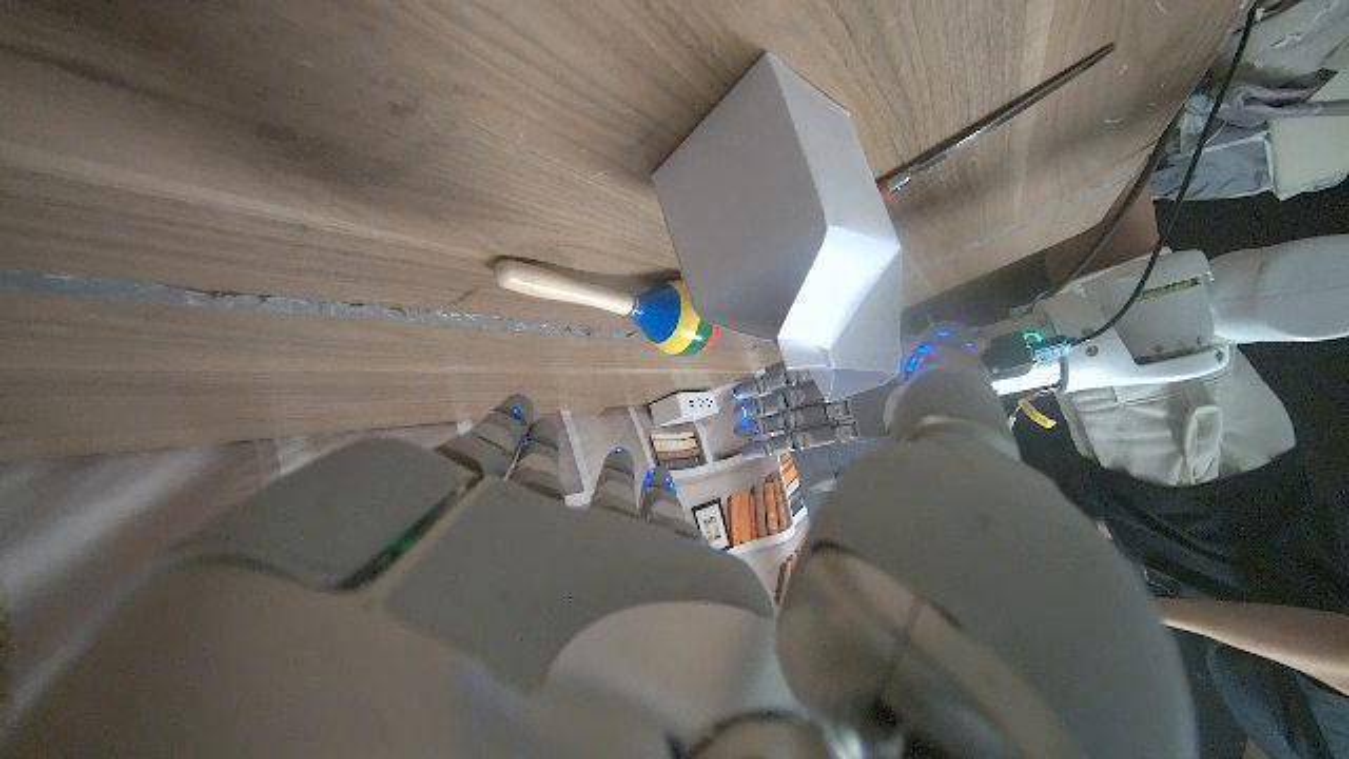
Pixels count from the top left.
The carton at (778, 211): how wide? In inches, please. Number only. 3.6
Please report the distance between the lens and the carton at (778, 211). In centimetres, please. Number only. 18.5
